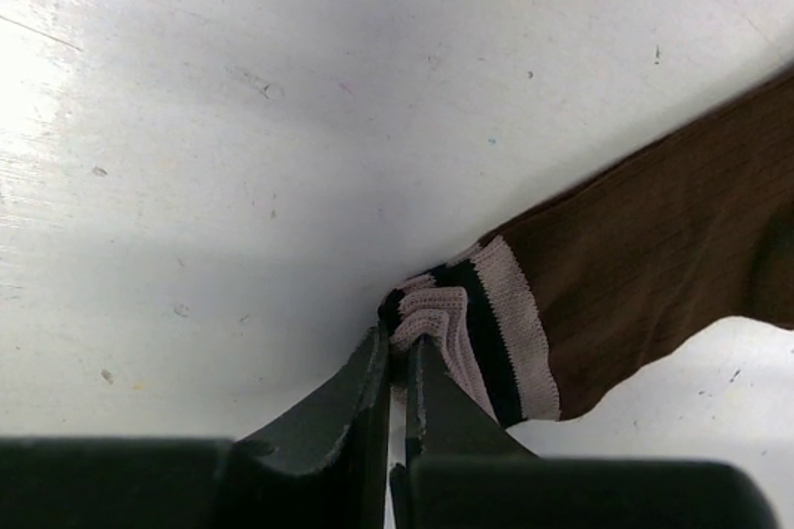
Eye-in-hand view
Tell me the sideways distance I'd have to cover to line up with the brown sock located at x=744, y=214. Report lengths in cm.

10.3 cm right.

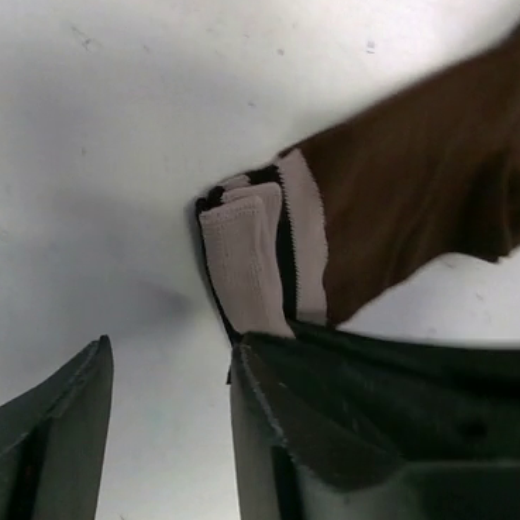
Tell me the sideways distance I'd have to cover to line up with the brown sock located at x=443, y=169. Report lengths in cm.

10.1 cm right.

